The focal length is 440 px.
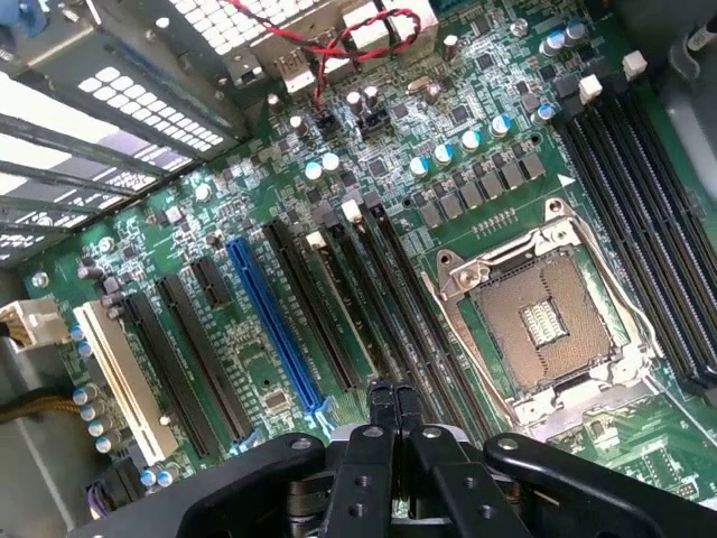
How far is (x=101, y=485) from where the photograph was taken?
0.673 ft

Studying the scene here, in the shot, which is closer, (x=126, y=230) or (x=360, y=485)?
(x=360, y=485)

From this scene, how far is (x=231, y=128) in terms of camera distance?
0.200 m

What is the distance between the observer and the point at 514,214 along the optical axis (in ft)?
0.679

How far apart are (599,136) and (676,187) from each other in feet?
0.135

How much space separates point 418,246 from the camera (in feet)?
0.696

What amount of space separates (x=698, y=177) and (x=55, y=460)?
1.082 ft

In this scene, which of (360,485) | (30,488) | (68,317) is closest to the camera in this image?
(360,485)

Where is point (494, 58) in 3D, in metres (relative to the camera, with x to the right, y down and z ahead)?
(0.064, -0.101, 0.205)

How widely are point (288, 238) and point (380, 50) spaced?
9.4 centimetres

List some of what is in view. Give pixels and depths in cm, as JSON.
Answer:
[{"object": "motherboard", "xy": [336, 191], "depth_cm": 21.4}]

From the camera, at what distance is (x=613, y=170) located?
19.7 centimetres

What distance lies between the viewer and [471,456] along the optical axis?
10.7 centimetres

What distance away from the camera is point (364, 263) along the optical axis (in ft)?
0.699

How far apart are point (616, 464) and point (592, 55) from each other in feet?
0.631

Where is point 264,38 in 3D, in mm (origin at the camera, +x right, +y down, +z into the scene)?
(-38, -96, 178)

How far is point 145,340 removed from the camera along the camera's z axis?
0.215 meters

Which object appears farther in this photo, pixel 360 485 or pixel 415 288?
pixel 415 288
